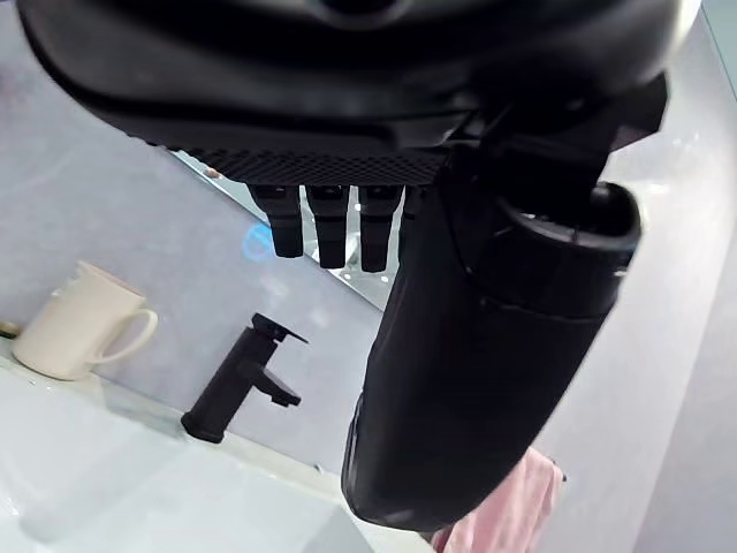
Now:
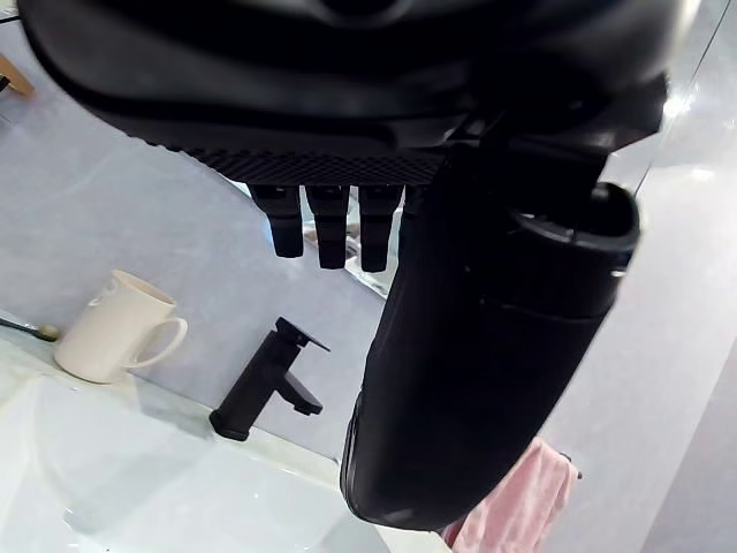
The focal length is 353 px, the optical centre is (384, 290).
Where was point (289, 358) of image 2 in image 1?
[266, 354]
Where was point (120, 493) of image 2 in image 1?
[81, 497]
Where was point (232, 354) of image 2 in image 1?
[205, 354]
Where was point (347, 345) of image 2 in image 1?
[326, 345]
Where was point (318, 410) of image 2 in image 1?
[296, 401]
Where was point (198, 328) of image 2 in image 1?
[169, 325]
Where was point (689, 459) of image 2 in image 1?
[668, 459]
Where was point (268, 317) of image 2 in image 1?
[244, 313]
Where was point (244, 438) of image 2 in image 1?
[219, 440]
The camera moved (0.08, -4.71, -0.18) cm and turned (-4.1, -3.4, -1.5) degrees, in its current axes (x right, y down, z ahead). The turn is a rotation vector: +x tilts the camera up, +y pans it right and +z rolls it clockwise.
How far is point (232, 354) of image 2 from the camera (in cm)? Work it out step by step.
Same point in image 1: (205, 354)
Lens distortion: small
With the camera's turn undone = (205, 354) rotated by (4.1, 3.4, 1.5) degrees = (231, 323)
Shift in y = 323 - 354 = -31 px
Pixels from centre = 323 - 290 = 33 px
Depth = (focal length * move down - pixels from centre * move ahead) / shift = (353 * (-4.71) - 33 * (-0.18)) / (-31) = (-1662.63 - (-5.94)) / (-31) = -1656.69 / (-31) = 53.4 cm
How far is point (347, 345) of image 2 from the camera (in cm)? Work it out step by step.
Same point in image 1: (326, 345)
Lens distortion: small
With the camera's turn undone = (326, 345) rotated by (4.1, 3.4, 1.5) degrees = (347, 318)
Shift in y = 318 - 345 = -27 px
Pixels from centre = 318 - 290 = 28 px
Depth = (focal length * move down - pixels from centre * move ahead) / shift = (353 * (-4.71) - 28 * (-0.18)) / (-27) = (-1662.63 - (-5.04)) / (-27) = -1657.59 / (-27) = 61.4 cm
